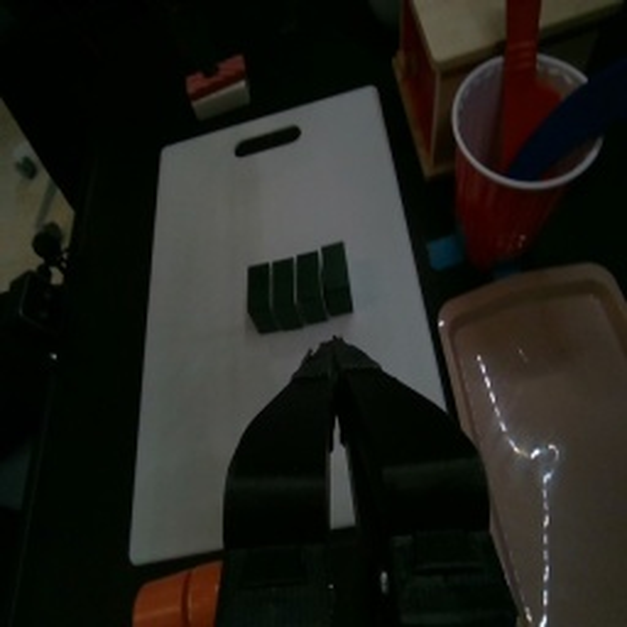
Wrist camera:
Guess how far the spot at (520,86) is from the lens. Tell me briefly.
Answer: About 27.9 cm from the camera.
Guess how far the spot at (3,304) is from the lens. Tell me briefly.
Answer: About 37.9 cm from the camera.
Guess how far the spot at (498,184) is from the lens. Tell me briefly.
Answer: About 25.0 cm from the camera.
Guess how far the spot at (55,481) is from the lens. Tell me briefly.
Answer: About 33.4 cm from the camera.
